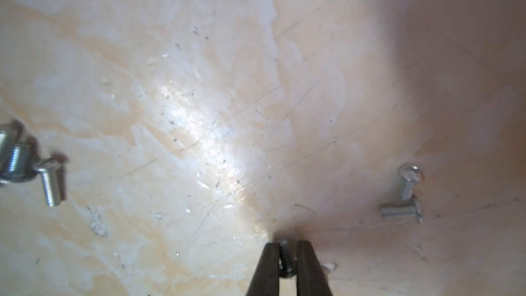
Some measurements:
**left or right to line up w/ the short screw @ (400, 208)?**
Pretty sure it's right.

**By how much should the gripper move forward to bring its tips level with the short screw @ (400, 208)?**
Approx. 0.6 cm.

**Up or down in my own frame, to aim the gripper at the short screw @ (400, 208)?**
The gripper should go up.

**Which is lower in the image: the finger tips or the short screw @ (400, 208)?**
In the image, the finger tips appear lower than the short screw @ (400, 208).

